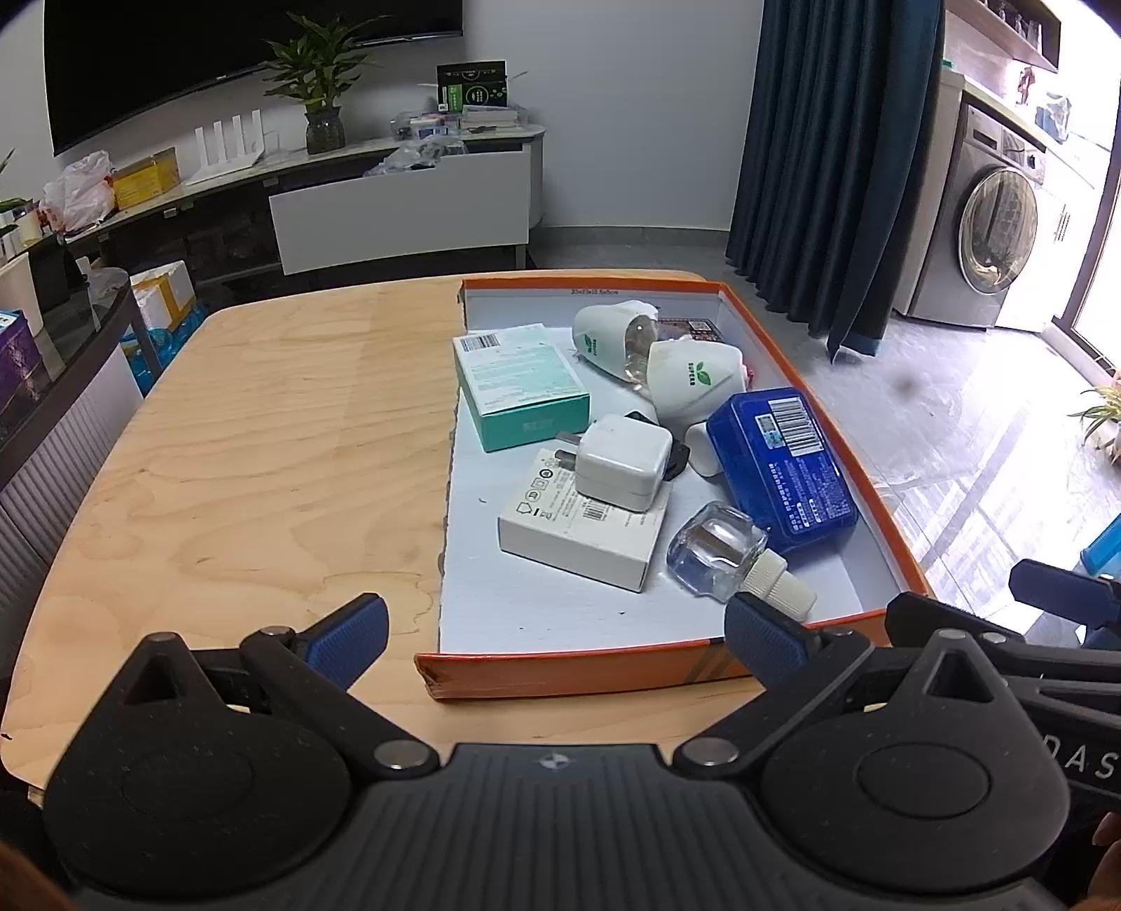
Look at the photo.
Prompt: How wide do my fingers need to spread to hold the cardboard box at (523, 393)? (Unit: mm)
Response: 72 millimeters

Prompt: From where this photo was taken, how far away is the white box at (554, 526)? (Unit: mm)
Response: 248 millimeters

